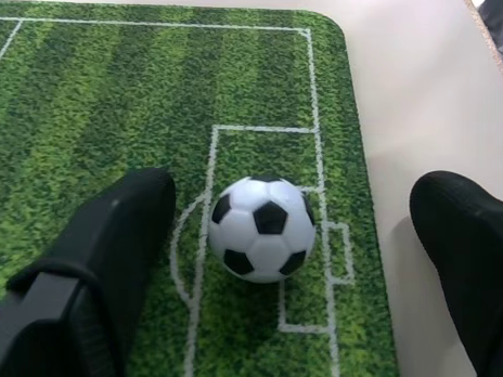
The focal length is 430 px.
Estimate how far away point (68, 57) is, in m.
0.143
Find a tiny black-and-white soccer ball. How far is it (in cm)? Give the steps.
Position in the image: (260, 221)
Edge pixels: (209, 229), (314, 229)
Apparent span = 314 - 209 = 105 px
True span ≈ 2.2 cm
Distance from the camera = focal length × true span / apparent span = 430 × 2.2 / 105 = 9.0 cm
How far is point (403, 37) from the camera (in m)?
0.170
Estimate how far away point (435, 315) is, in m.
0.097
